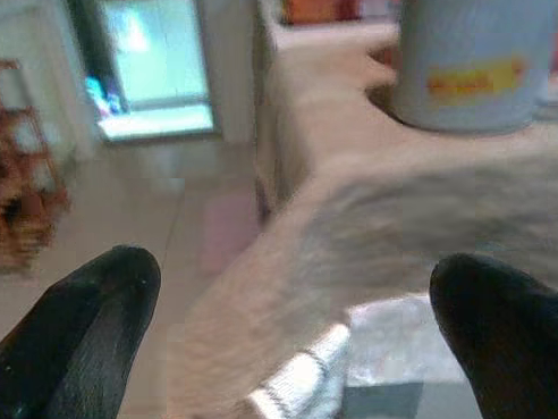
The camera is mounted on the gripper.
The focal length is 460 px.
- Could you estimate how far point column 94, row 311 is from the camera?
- 6.9 cm
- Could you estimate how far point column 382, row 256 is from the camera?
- 25.5 cm
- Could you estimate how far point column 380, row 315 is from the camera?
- 27.4 cm
